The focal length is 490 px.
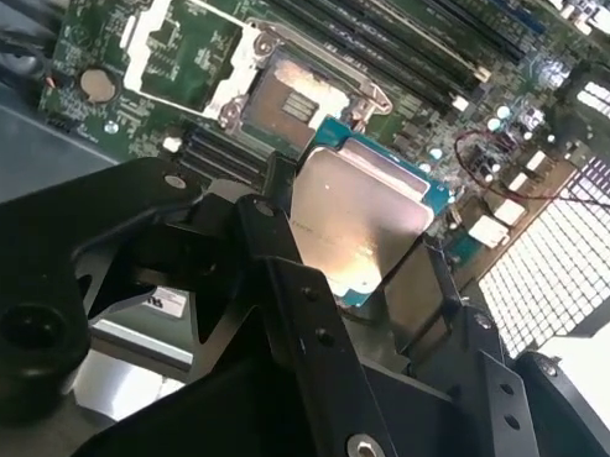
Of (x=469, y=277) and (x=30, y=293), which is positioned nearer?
(x=30, y=293)

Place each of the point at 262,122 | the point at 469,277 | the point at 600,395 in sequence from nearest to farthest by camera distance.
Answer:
the point at 262,122 → the point at 469,277 → the point at 600,395

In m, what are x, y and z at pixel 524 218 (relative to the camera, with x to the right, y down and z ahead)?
(0.146, -0.007, 0.317)

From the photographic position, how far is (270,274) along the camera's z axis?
88mm

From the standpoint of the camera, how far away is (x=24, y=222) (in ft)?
0.26

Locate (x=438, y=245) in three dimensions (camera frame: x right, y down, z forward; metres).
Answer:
(0.041, 0.005, 0.147)

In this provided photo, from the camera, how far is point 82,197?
0.292ft

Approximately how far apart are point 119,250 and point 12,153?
0.790 ft

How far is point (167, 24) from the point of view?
295 millimetres

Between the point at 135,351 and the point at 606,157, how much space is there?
273 mm

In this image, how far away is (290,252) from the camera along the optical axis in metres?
0.10

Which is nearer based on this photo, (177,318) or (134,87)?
(177,318)

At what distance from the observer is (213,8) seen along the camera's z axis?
0.27 m

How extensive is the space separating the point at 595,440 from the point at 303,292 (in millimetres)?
63

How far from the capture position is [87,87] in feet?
1.02

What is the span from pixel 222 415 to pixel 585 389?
0.52 m

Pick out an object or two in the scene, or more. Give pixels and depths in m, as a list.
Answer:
- cpu [354,226]: 0.142 m

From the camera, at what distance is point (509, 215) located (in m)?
0.32
